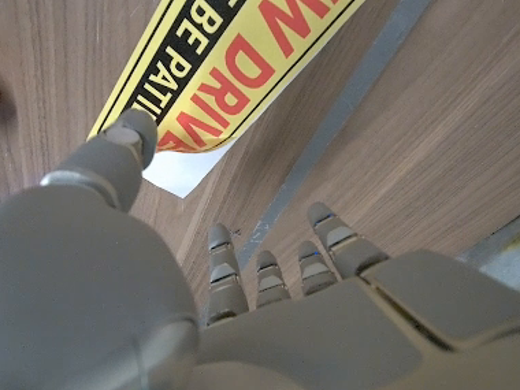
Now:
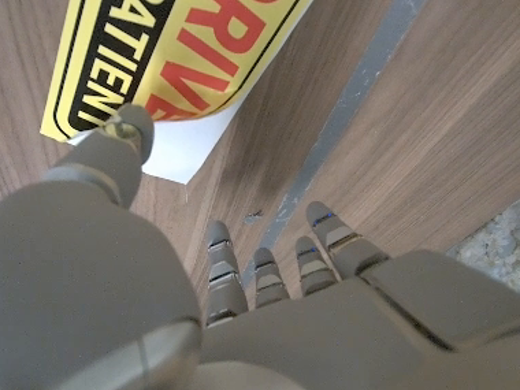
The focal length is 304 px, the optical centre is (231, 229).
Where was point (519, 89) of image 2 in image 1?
[436, 170]
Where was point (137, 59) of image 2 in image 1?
[165, 102]
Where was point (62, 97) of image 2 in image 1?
[107, 120]
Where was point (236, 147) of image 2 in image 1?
[224, 176]
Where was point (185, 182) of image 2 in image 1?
[183, 196]
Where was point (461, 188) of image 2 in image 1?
[402, 240]
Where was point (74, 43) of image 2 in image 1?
[123, 89]
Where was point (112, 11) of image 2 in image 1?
[151, 75]
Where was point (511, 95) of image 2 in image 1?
[430, 173]
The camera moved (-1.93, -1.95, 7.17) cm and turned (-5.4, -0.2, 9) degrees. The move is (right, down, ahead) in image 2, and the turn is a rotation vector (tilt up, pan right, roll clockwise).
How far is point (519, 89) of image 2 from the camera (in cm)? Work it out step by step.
Same point in image 1: (436, 170)
Lens distortion: small, but non-square pixels can throw off triangulation
Estimated depth ≈ 22.3 cm
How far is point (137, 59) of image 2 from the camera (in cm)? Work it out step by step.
Same point in image 1: (165, 102)
Lens distortion: small, but non-square pixels can throw off triangulation
Estimated depth ≈ 17.1 cm
